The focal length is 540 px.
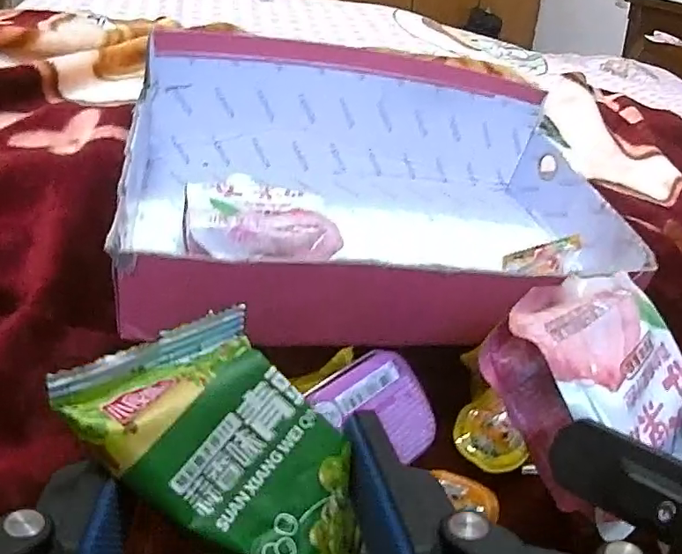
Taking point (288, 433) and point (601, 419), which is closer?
point (288, 433)

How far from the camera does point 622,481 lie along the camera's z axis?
0.112 meters

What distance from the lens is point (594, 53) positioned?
2.376 meters

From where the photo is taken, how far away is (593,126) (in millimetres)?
730

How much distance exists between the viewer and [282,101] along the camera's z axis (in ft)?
1.083

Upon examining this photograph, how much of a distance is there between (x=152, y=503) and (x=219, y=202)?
0.176m

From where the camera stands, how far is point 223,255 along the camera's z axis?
196 mm

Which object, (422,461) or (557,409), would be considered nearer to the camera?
(557,409)

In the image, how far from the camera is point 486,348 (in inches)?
6.23

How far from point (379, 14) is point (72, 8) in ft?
1.988

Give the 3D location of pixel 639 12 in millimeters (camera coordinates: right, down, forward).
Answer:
(1399, -1154, 1946)

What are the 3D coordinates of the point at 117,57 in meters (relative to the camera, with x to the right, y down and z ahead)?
(-0.250, -0.258, 0.550)

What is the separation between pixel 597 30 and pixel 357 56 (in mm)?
2650

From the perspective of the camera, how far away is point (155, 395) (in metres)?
0.093

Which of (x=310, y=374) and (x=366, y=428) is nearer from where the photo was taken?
(x=366, y=428)

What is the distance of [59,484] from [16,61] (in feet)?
1.589

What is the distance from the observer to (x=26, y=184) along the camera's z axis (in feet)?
0.882

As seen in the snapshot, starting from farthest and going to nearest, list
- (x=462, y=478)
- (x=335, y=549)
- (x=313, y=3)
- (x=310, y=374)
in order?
1. (x=313, y=3)
2. (x=310, y=374)
3. (x=462, y=478)
4. (x=335, y=549)

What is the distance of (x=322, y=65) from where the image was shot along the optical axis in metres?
0.319

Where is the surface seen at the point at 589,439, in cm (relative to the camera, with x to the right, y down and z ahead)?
(6.6, 4.1, 12.5)

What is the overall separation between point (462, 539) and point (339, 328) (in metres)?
0.156

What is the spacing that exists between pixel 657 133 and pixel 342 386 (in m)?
0.838

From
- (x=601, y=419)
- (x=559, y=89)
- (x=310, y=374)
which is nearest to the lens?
(x=601, y=419)
